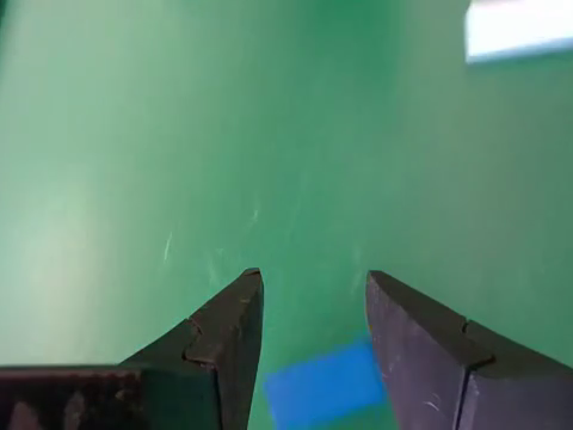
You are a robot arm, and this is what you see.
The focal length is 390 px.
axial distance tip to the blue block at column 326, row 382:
6 cm
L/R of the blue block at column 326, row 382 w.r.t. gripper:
Right
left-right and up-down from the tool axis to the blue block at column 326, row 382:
Right: 1 cm, down: 9 cm
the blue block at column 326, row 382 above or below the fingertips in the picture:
Below
